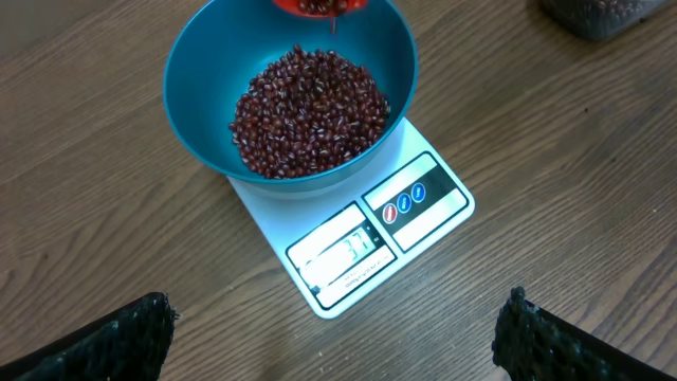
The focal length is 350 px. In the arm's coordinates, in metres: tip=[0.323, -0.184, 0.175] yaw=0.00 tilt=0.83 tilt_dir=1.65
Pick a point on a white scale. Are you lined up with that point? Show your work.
White scale: at (360, 238)
Going straight down, the gripper lands at: (356, 322)
Offset right in the picture ~ 0.004 m
Offset up in the picture ~ 0.060 m
Picture right, in the arm's axes = (cos(yaw), sin(yaw)) = (cos(0.00), sin(0.00)) = (1.000, 0.000)
Picture up, in the arm's axes = (-sin(yaw), cos(yaw)) = (0.000, 1.000)
Move = offset right * picture right + offset up * picture up = 0.004 * (1.000, 0.000) + 0.060 * (0.000, 1.000) = (0.004, 0.060) m
New position = tip + move = (0.323, -0.184) + (0.004, 0.060) = (0.327, -0.124) m
Distance to move = sqrt(0.004**2 + 0.060**2) = 0.060 m
Lined up (within 0.02 m)? 0.060 >= 0.02, so no
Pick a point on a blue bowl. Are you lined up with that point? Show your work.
Blue bowl: at (291, 96)
Going straight down, the gripper lands at: (356, 322)
Offset right in the picture ~ -0.048 m
Offset up in the picture ~ 0.166 m
Picture right, in the arm's axes = (cos(yaw), sin(yaw)) = (cos(0.00), sin(0.00)) = (1.000, 0.000)
Picture up, in the arm's axes = (-sin(yaw), cos(yaw)) = (0.000, 1.000)
Move = offset right * picture right + offset up * picture up = -0.048 * (1.000, 0.000) + 0.166 * (0.000, 1.000) = (-0.048, 0.166) m
New position = tip + move = (0.323, -0.184) + (-0.048, 0.166) = (0.275, -0.018) m
Distance to move = sqrt((-0.048)**2 + 0.166**2) = 0.173 m
Lined up (within 0.02 m)? 0.173 >= 0.02, so no
